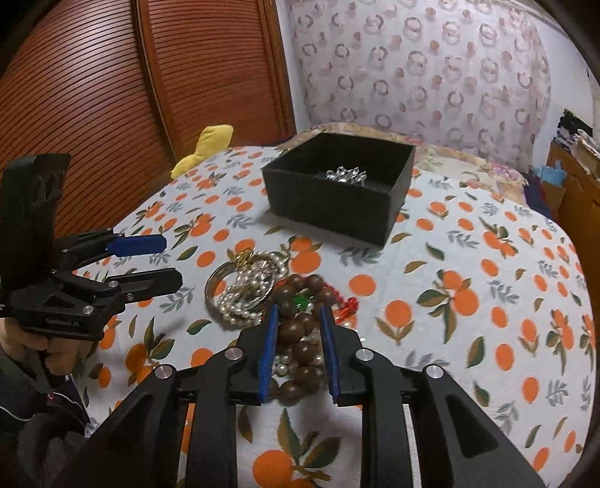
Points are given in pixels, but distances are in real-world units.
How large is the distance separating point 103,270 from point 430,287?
38.2 cm

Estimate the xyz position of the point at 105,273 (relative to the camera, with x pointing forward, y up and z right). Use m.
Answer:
(0.228, -0.027, -0.258)

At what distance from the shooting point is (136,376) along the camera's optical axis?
5.28 inches

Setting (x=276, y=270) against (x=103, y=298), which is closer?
(x=103, y=298)

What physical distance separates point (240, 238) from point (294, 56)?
233.9 cm

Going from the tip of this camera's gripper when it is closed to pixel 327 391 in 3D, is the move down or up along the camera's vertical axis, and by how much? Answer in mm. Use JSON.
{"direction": "down", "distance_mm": 47}

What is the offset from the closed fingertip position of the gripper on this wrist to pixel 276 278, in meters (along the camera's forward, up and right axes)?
(0.050, 0.017, -0.019)

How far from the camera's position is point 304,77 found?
176.6 centimetres

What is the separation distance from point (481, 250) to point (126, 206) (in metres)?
0.978

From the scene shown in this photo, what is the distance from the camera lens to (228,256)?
21.9cm

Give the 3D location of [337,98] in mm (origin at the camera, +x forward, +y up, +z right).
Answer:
(1786, 1438, 365)

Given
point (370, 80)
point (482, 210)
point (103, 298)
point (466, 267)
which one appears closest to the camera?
point (103, 298)

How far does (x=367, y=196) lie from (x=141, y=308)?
23.0 cm

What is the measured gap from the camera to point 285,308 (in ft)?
0.435

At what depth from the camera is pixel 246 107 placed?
3.191 feet

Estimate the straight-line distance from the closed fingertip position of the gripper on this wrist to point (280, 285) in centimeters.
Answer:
2.9

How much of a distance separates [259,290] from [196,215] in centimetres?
17.1

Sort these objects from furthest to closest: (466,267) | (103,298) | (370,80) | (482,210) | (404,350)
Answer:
1. (370,80)
2. (482,210)
3. (466,267)
4. (404,350)
5. (103,298)

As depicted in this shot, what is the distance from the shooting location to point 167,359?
0.146m

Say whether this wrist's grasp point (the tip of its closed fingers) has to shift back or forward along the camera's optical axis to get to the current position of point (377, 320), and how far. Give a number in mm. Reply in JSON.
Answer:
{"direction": "forward", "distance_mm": 23}

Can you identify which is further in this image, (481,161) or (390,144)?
(481,161)

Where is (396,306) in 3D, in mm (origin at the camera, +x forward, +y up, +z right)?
(157, -39, 72)

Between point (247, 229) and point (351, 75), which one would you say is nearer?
point (247, 229)

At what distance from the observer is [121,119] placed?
1.737 feet

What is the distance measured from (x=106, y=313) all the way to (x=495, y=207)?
40.1cm

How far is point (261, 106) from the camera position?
1.055m

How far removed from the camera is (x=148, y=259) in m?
0.234
